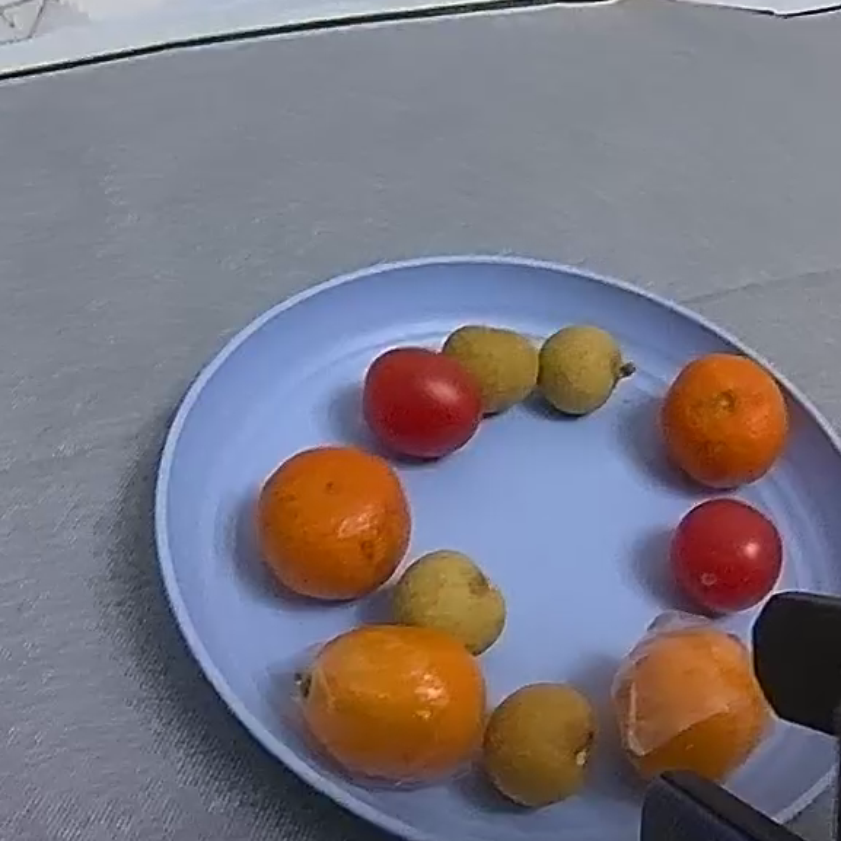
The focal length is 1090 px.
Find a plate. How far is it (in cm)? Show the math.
Location: (564, 510)
Opposite edges: (156, 486), (677, 599)
Size in the image = √((677 − 156)² + (599 − 486)²) = 533 px
Real size ≈ 14.6 cm
Distance from the camera = focal length × real size / size in the image = 1090 × 14.6 / 533 = 29.9 cm
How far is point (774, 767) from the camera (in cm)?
24.5
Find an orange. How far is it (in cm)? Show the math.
Location: (395, 701)
Opposite edges: (299, 703), (486, 703)
Size in the image = 486 − 299 = 187 px
Real size ≈ 4.3 cm
Distance from the camera = focal length × real size / size in the image = 1090 × 4.3 / 187 = 25.1 cm
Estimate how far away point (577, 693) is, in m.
0.249
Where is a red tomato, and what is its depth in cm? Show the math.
Location: (419, 392)
Opposite edges: (363, 403), (480, 403)
Size in the image = 480 − 363 = 117 px
Real size ≈ 3.3 cm
Distance from the camera = focal length × real size / size in the image = 1090 × 3.3 / 117 = 30.7 cm
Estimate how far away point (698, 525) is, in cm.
28.0
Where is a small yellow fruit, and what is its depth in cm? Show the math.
Location: (443, 596)
Opposite edges: (401, 577), (505, 618)
Size in the image = √((505 − 401)² + (618 − 577)²) = 112 px
Real size ≈ 2.8 cm
Distance from the camera = focal length × real size / size in the image = 1090 × 2.8 / 112 = 27.2 cm
